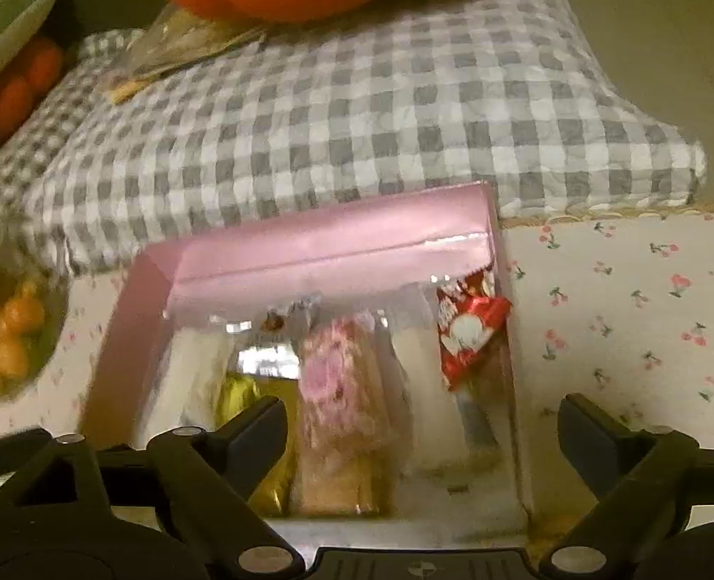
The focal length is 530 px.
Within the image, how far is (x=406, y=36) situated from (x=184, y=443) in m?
0.390

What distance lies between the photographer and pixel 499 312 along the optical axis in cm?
24.7

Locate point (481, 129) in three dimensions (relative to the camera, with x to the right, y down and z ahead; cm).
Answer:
(7.9, -10.5, 32.8)

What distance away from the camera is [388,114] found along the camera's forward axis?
0.349 metres

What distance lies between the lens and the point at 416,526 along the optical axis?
8.06 inches

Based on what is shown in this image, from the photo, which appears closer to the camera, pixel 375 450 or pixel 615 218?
pixel 375 450

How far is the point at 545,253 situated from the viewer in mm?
320

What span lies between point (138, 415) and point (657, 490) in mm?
336

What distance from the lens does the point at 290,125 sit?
37.4cm

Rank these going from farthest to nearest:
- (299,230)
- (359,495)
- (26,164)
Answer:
1. (26,164)
2. (299,230)
3. (359,495)

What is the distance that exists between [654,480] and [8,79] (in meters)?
0.845

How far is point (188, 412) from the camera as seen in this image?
0.268 metres

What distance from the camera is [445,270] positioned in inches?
13.10

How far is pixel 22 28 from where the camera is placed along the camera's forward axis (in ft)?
1.953

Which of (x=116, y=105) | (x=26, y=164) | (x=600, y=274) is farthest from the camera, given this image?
(x=26, y=164)

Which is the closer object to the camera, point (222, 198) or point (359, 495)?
point (359, 495)

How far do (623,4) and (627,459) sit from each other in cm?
145.8

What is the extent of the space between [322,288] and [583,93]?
8.76 inches

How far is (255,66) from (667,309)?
388 mm

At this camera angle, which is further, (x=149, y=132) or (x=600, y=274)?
(x=149, y=132)

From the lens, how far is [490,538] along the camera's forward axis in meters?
0.214

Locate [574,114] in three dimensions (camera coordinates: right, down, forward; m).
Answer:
(0.140, -0.116, 0.316)

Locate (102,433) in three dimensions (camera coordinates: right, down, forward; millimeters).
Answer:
(-162, 90, 301)
